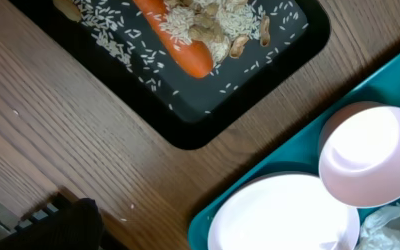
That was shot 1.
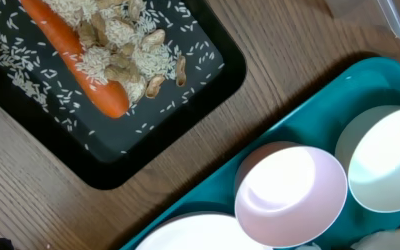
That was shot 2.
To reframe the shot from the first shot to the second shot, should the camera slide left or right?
Right

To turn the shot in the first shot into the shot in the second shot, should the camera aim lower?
No

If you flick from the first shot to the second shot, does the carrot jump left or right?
Left

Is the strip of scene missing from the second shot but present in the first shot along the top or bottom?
Bottom

